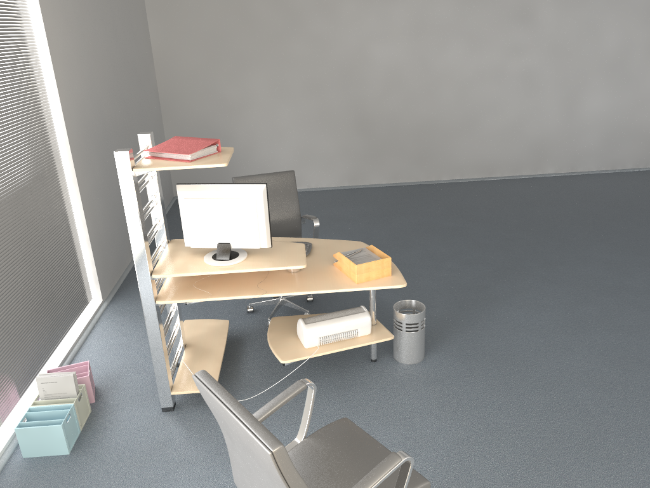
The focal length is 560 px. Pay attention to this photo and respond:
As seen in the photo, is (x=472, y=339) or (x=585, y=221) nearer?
(x=472, y=339)

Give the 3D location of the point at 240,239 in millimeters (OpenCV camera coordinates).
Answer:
(-471, -27, 3154)

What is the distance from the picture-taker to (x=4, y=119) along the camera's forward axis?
341 cm

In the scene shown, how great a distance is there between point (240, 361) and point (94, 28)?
10.6ft

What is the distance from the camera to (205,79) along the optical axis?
23.1ft

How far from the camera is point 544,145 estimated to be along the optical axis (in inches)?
300

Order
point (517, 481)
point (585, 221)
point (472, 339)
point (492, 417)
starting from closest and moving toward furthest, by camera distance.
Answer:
1. point (517, 481)
2. point (492, 417)
3. point (472, 339)
4. point (585, 221)

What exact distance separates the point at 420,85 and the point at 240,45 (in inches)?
91.2

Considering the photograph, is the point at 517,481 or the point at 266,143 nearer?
the point at 517,481

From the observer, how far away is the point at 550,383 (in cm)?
343

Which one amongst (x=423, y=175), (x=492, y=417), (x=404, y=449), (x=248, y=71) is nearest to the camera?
(x=404, y=449)

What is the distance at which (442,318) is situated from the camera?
423cm

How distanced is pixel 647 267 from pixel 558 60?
3.46 metres

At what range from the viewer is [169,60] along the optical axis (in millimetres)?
6933

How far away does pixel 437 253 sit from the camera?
541cm

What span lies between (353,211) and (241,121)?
1.94 meters

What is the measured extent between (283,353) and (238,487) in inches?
51.2

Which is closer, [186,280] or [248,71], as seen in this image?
[186,280]

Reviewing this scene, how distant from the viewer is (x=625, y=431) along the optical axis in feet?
9.89

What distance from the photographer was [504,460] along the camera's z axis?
2860 mm

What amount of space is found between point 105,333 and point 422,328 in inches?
93.2

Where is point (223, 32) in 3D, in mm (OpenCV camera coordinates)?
(-1241, -2570, 6856)

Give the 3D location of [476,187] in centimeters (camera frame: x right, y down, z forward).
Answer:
(200, -75, 742)
